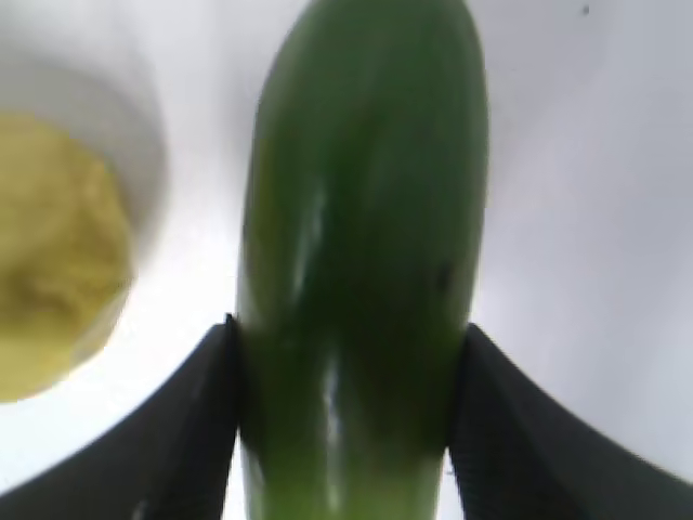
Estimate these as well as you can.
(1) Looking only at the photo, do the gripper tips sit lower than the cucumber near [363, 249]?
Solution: yes
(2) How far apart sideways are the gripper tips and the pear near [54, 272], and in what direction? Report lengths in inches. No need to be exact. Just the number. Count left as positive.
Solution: 2
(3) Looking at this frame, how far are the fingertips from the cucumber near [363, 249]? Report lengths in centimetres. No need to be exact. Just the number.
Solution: 4
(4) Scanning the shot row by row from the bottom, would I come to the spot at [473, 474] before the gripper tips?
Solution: yes
